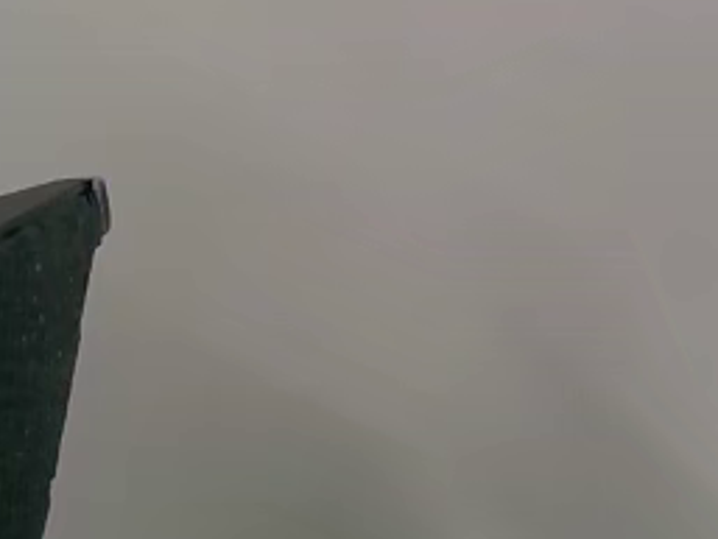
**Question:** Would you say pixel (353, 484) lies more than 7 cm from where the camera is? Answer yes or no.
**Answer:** Yes

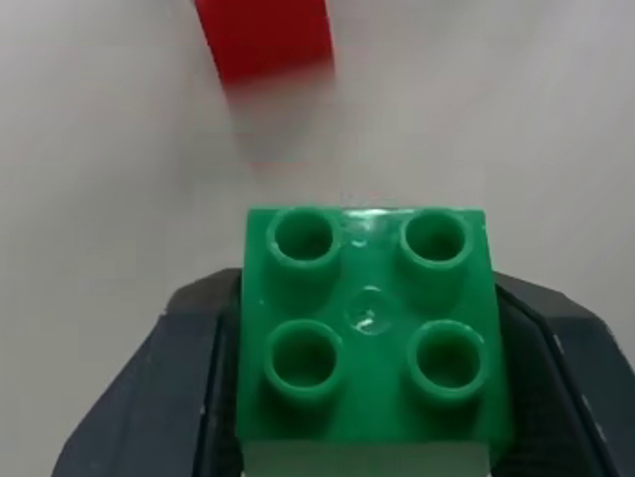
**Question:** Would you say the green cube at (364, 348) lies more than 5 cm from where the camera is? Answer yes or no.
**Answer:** Yes

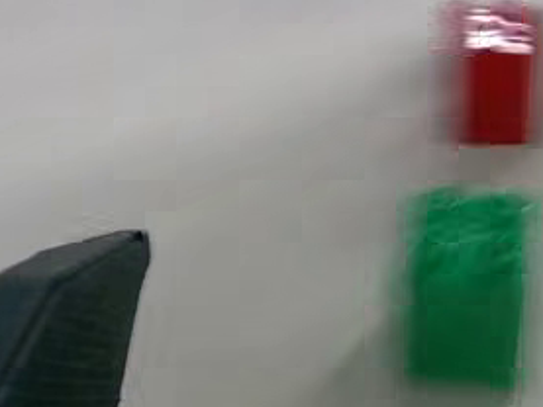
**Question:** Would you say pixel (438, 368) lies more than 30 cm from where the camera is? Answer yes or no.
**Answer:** No

